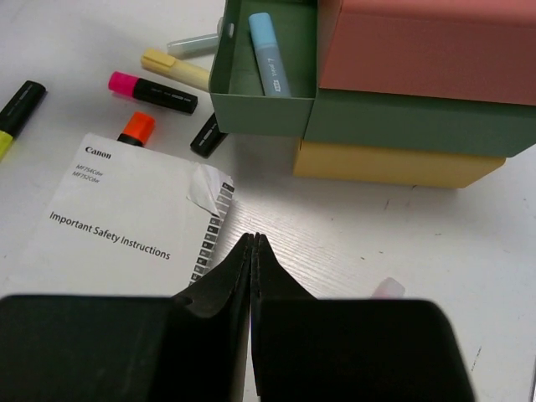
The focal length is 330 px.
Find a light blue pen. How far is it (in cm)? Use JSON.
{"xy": [263, 33], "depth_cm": 31.9}
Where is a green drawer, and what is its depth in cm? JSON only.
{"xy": [244, 112], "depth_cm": 26.1}
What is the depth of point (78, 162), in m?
0.345
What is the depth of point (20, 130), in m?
0.375
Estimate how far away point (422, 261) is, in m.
0.348
